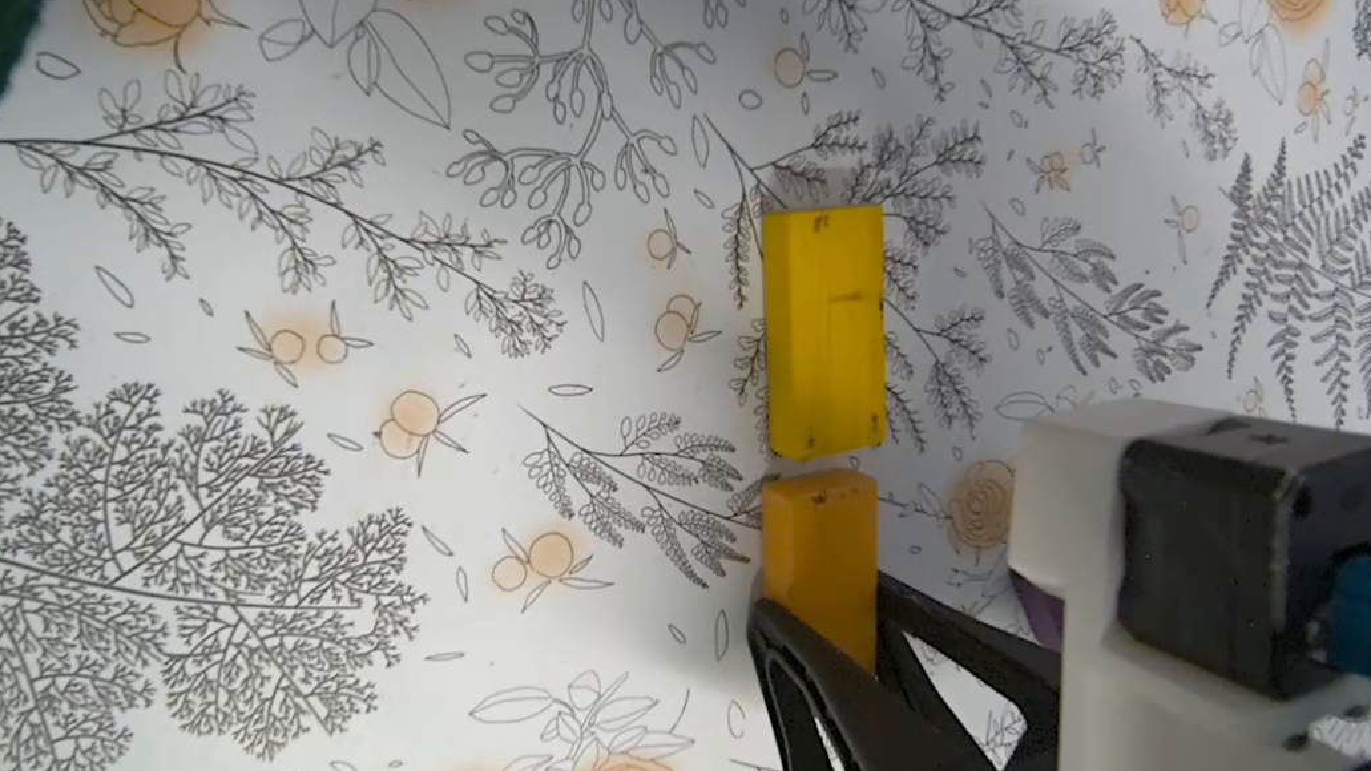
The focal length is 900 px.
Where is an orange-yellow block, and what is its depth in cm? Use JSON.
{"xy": [821, 554], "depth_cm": 23.2}
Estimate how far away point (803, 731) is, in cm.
21.4
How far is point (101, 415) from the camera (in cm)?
17.8
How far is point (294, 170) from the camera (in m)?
0.186
